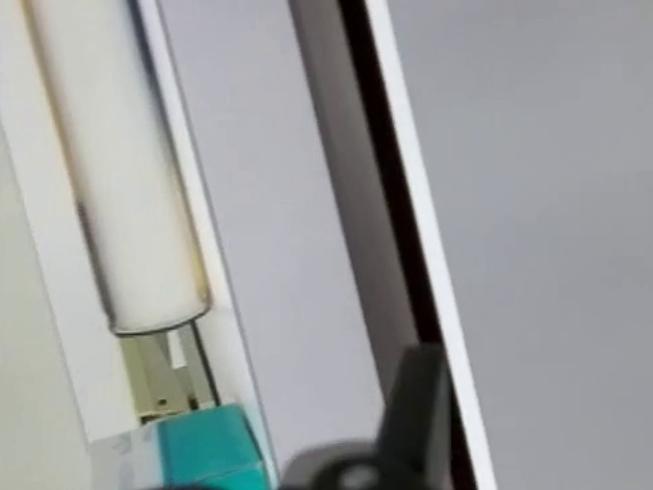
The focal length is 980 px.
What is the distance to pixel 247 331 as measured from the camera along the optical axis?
0.306 meters

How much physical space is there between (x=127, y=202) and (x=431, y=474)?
0.289 metres

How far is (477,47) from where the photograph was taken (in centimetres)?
26.1

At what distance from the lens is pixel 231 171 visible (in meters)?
0.307

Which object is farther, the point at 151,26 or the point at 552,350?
the point at 151,26

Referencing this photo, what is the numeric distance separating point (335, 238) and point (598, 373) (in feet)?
0.307

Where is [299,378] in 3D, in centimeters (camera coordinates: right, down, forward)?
(-0.7, 4.1, 30.8)

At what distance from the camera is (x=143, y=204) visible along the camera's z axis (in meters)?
0.401

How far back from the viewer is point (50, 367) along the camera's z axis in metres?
0.831

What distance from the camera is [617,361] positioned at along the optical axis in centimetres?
26.7

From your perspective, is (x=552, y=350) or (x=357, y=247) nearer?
(x=552, y=350)

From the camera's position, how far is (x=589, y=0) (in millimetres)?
266

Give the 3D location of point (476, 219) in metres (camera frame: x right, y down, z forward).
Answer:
(0.040, -0.007, 0.261)

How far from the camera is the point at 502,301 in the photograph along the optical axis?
0.262 meters

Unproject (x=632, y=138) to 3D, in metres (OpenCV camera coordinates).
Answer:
(0.086, -0.031, 0.268)

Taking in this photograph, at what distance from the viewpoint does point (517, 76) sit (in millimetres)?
262

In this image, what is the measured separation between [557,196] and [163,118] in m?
0.187

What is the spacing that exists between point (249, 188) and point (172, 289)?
0.104 meters

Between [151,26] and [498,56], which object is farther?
[151,26]

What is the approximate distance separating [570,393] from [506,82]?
0.288 ft

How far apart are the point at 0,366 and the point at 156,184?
0.478 meters
